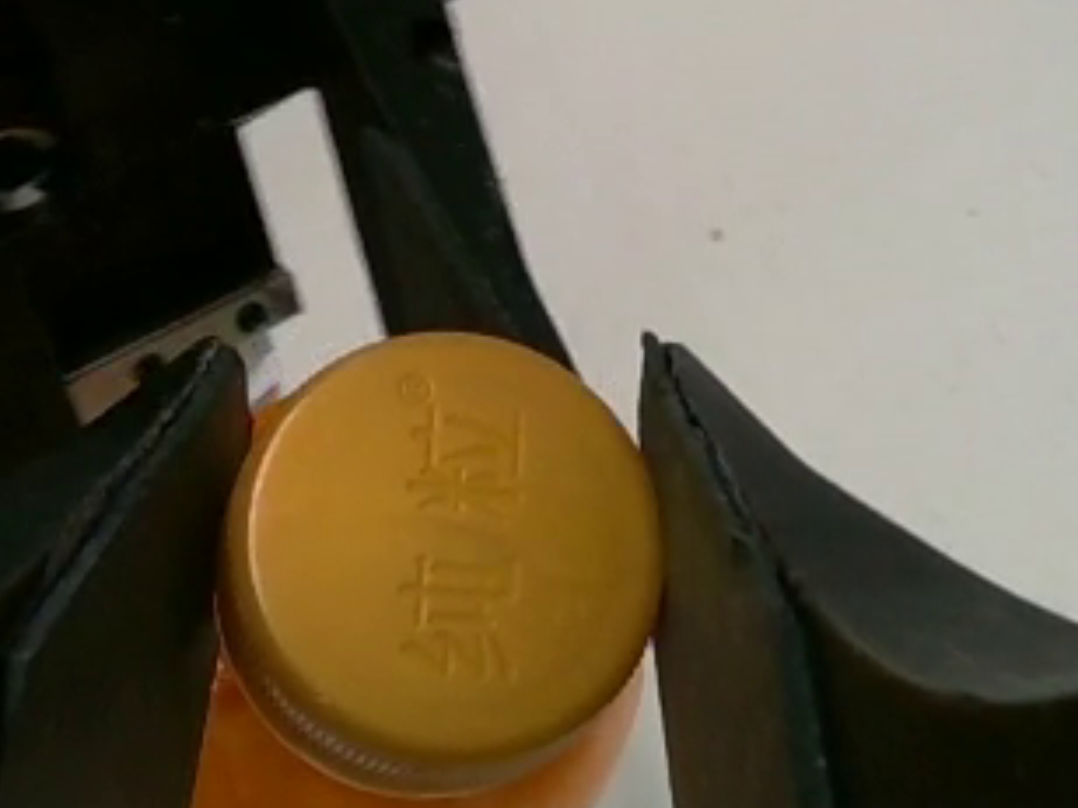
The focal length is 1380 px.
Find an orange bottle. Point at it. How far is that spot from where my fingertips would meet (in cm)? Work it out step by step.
Where the fingertips would meet: pixel (446, 376), depth ≈ 14.9 cm
Orange bottle: pixel (439, 585), depth ≈ 12.2 cm
Ahead = object depth − fingertip depth = 12.2 − 14.9 = -2.7 cm
Right of the fingertips ≈ 0.0 cm
Down from the fingertips ≈ 1.6 cm
Distance = √(ahead² + right² + down²) = √((-2.7)² + 0.0² + 1.6²) = 3.1 cm
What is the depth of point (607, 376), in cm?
54.4
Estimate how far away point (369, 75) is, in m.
0.203
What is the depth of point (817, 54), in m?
0.600
